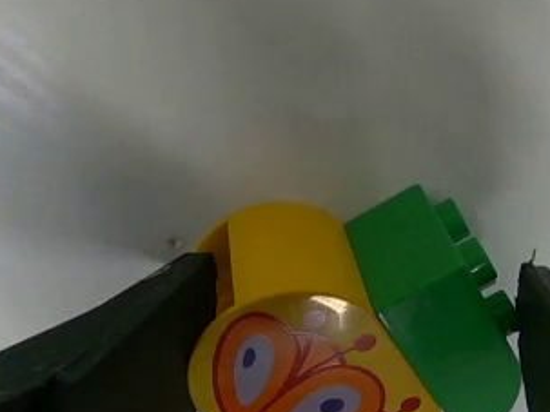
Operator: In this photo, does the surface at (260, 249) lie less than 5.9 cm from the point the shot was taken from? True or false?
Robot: false
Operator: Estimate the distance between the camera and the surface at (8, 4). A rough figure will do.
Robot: Approximately 13 cm.
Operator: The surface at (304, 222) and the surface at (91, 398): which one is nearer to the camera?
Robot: the surface at (91, 398)
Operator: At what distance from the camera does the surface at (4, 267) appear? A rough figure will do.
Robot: Depth: 15 cm.
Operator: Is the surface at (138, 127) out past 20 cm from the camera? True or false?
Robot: false
